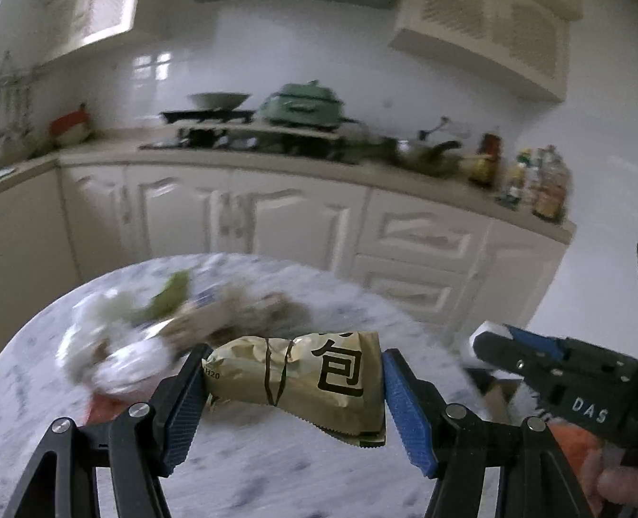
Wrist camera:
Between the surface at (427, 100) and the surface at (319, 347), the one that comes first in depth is the surface at (319, 347).
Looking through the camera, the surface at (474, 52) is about 761 millimetres away.
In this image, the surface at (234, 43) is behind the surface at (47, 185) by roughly 311 millimetres.
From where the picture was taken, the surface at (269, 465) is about 162 millimetres away.
